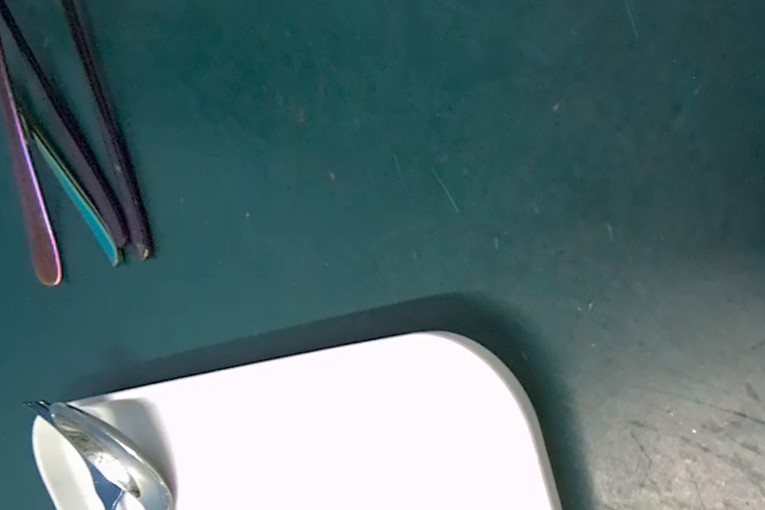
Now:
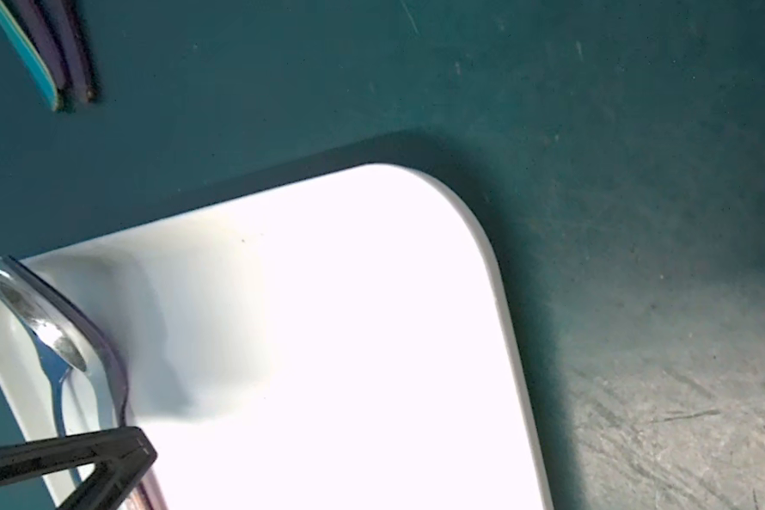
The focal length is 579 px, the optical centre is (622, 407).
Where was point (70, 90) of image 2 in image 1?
[129, 248]
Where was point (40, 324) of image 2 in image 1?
[98, 456]
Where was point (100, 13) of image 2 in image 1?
[159, 184]
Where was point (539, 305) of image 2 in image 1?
[576, 452]
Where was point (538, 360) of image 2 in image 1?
[576, 501]
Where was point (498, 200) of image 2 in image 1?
[536, 359]
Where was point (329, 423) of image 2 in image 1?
out of view
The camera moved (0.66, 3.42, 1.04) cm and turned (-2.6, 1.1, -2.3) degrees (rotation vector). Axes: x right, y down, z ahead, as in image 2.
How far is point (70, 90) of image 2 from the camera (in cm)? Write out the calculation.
Same point in image 1: (129, 248)
Lens distortion: small, but non-square pixels can throw off triangulation
Estimated depth ≈ 22.8 cm
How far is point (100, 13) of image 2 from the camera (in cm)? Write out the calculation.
Same point in image 1: (159, 184)
Lens distortion: small, but non-square pixels can throw off triangulation
Estimated depth ≈ 21.1 cm
